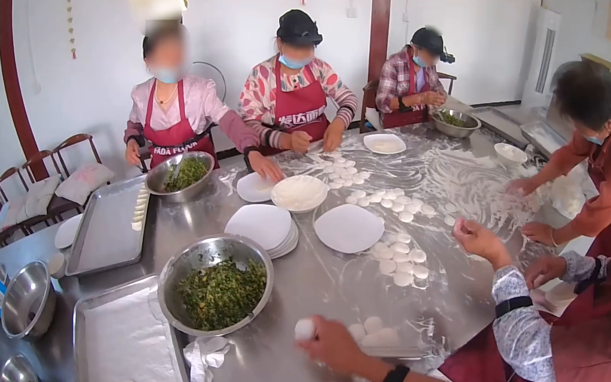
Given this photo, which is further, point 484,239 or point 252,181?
point 252,181

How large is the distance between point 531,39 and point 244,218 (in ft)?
25.281

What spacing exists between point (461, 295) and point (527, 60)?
7.049m

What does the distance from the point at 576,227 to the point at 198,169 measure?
1402 mm

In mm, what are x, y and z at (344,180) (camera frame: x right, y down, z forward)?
(140, -36, 1017)

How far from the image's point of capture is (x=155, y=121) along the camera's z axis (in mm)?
1080

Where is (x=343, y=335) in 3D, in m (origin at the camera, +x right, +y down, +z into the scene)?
(0.057, 0.239, 0.422)

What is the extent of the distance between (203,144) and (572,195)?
1648mm

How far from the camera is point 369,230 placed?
79.0 cm

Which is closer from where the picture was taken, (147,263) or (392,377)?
(392,377)

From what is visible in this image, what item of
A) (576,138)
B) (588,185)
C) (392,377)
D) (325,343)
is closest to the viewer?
(392,377)

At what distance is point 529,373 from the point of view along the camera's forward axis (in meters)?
0.264

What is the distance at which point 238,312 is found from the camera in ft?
1.920

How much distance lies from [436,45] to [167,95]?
135.8 centimetres

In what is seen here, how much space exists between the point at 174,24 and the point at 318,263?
3.037 feet

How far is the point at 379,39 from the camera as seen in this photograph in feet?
8.381

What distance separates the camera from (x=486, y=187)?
0.971 metres

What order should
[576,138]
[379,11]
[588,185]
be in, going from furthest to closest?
[379,11] → [588,185] → [576,138]

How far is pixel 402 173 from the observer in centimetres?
106.5

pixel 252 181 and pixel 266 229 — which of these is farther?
pixel 252 181

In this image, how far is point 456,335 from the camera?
0.521 m

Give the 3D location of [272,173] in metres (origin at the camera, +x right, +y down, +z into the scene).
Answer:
(-0.117, -0.063, 0.998)

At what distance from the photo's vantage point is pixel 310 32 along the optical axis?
1.013m
